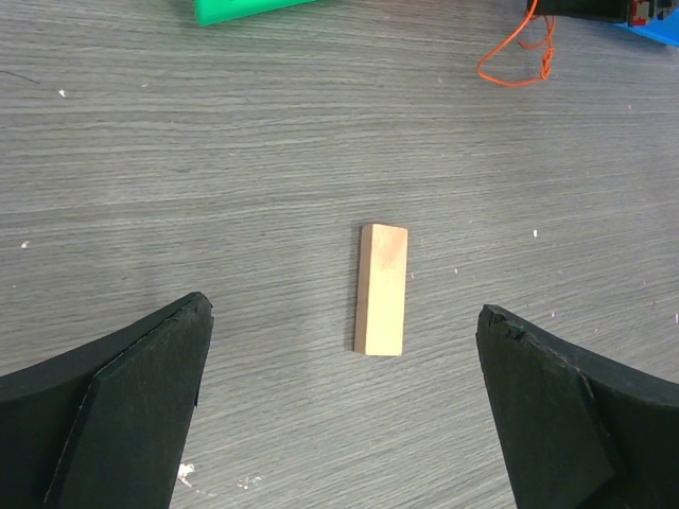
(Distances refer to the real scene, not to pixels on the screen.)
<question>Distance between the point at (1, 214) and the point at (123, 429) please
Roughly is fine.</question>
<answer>Approx. 16 cm</answer>
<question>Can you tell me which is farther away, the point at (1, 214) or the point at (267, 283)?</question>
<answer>The point at (267, 283)</answer>
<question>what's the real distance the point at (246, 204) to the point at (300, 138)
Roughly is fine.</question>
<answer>Approx. 5 cm</answer>
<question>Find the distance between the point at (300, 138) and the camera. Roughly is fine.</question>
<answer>Approx. 26 cm</answer>
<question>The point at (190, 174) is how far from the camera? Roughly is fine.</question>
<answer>Approx. 24 cm</answer>
